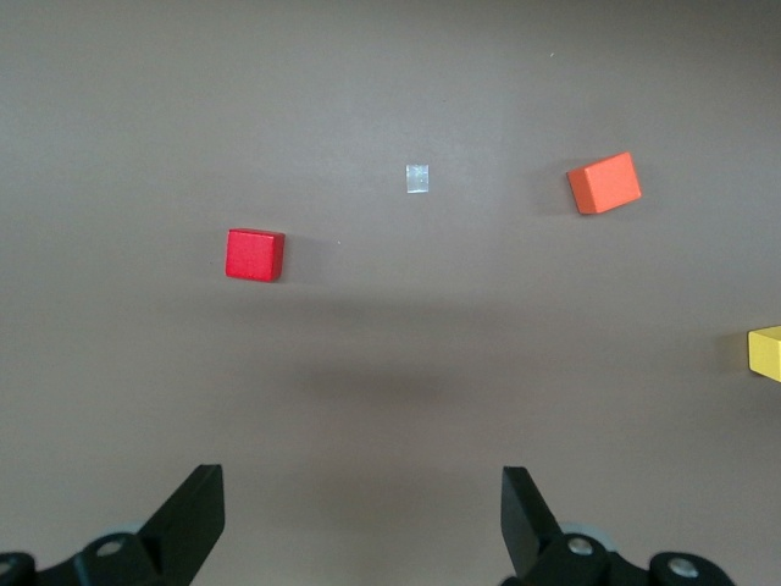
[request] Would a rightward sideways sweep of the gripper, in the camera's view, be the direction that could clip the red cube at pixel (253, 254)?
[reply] no
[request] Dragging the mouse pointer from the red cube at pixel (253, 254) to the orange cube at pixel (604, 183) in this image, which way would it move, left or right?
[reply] right
